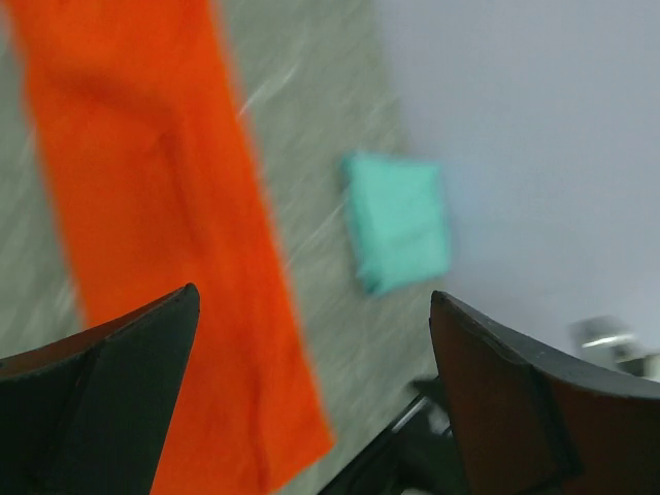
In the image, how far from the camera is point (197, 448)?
0.373 metres

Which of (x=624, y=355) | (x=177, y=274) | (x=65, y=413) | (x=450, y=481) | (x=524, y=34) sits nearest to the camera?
(x=65, y=413)

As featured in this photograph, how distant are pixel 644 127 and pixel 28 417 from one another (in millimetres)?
693

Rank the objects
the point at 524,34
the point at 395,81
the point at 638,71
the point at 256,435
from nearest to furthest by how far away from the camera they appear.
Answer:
the point at 256,435, the point at 638,71, the point at 524,34, the point at 395,81

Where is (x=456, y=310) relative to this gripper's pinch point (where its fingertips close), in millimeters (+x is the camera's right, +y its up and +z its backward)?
(44, 0, 29)

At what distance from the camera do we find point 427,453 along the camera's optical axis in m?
0.522

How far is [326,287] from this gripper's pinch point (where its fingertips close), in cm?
39.8

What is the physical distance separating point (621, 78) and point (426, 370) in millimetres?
516

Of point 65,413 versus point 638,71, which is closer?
point 65,413

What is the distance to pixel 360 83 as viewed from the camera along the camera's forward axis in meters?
0.697

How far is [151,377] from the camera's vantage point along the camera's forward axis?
111 mm

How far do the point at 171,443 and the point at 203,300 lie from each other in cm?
13.0

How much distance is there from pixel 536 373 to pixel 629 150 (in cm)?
62.6

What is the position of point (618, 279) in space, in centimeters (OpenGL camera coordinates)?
(42.9, -4.4, -59.1)

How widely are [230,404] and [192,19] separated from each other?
1.395 feet

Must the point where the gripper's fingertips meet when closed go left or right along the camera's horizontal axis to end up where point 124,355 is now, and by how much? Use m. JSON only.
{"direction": "left", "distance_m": 0.043}

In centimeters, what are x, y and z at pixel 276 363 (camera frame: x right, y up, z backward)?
(-5.9, -12.9, -45.8)

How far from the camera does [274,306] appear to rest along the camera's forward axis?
1.549ft

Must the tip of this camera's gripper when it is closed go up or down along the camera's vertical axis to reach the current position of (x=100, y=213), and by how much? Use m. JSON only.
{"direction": "up", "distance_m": 0.049}

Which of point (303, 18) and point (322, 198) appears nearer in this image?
point (322, 198)

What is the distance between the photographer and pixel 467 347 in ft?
0.355

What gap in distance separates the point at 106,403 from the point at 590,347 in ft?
1.040

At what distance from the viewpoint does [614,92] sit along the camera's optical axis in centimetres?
54.7

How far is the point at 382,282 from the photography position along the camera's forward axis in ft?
1.923

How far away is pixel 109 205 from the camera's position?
34.9 cm

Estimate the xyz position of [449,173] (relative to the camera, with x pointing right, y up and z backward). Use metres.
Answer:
(0.215, 0.136, -0.720)

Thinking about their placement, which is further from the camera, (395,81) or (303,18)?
(395,81)
